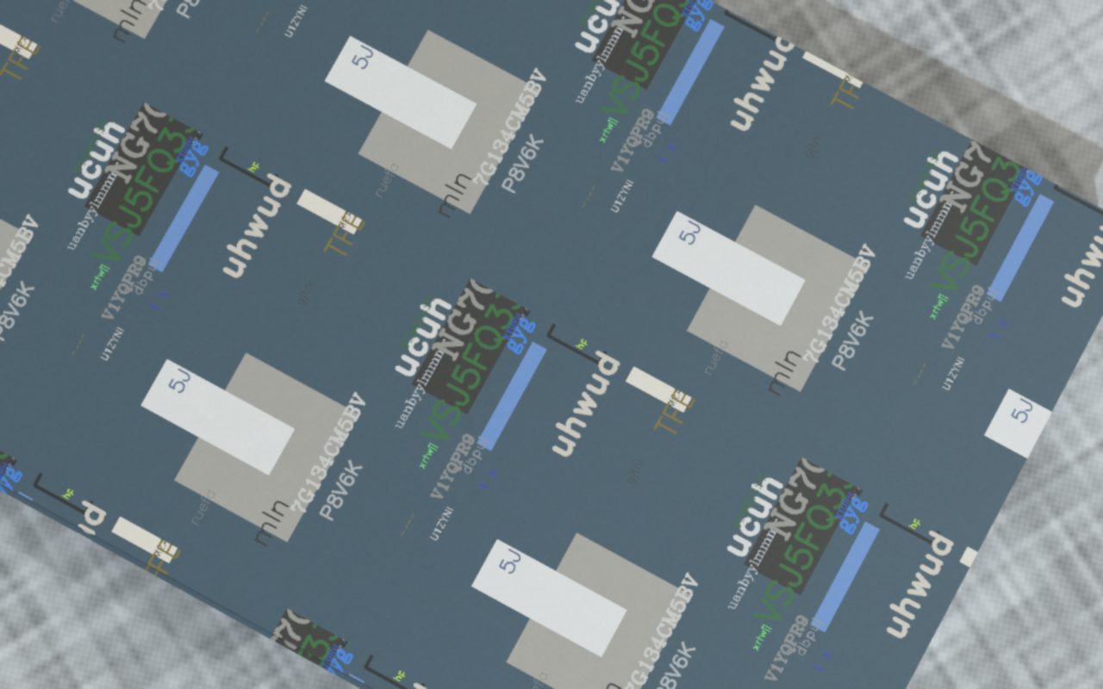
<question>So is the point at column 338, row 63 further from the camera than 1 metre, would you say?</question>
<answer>No.</answer>
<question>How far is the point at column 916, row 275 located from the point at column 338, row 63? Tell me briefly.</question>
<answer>Approximately 0.096 metres.</answer>
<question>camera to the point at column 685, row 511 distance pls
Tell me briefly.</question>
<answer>0.476 metres from the camera.</answer>
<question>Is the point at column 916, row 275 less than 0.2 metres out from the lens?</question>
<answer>No.</answer>
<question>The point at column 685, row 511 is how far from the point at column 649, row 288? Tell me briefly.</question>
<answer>0.035 metres or so.</answer>
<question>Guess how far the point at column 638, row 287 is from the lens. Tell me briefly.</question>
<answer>The depth is 0.481 metres.</answer>
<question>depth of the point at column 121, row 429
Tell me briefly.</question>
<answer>Its depth is about 0.478 metres.</answer>
